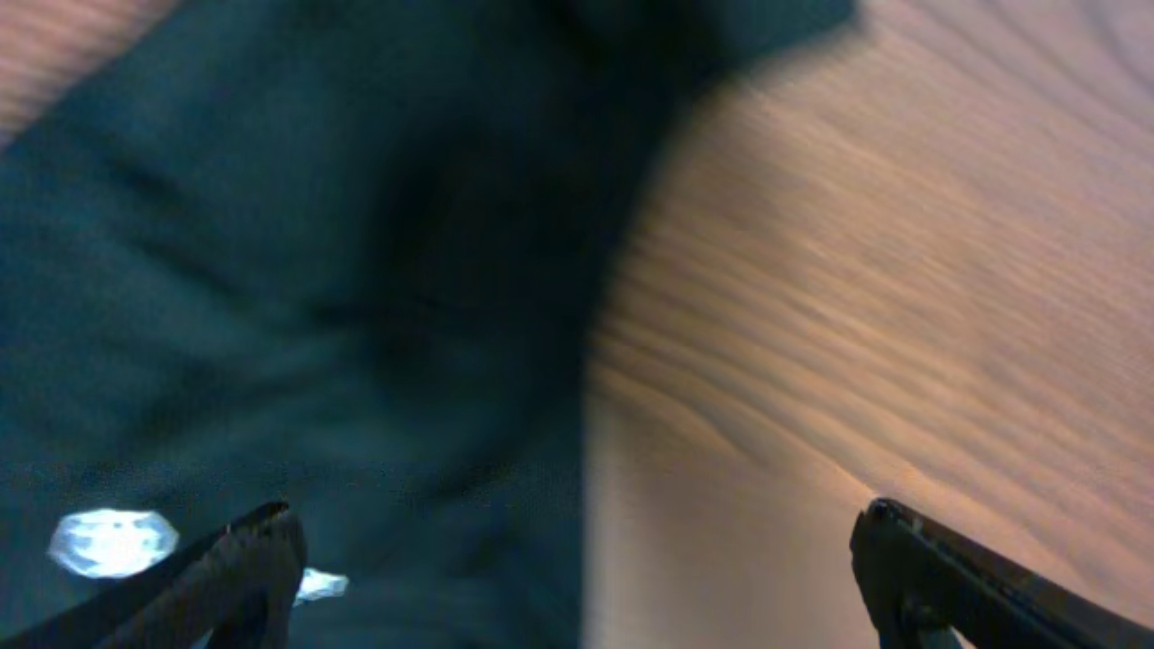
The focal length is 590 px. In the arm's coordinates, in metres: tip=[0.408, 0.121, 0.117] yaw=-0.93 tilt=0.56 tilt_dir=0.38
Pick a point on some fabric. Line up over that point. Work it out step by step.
Fabric: pixel (318, 199)
Spot straight below the gripper: (523, 442)
Error right in the image ~ -0.076 m
Error up in the image ~ 0.088 m
Image right, in the arm's axes = (cos(yaw), sin(yaw)) = (cos(-0.93), sin(-0.93)) = (0.598, -0.802)
Image up, in the arm's axes = (-sin(yaw), cos(yaw)) = (0.802, 0.598)
Move = error right * image right + error up * image up = -0.076 * (0.598, -0.802) + 0.088 * (0.802, 0.598) = (0.025, 0.114) m
New position = tip + move = (0.408, 0.121) + (0.025, 0.114) = (0.433, 0.235) m
Length of the move = sqrt(0.025**2 + 0.114**2) = 0.117 m
Lined up to begin with (within 0.02 m)? 0.117 >= 0.02, so no
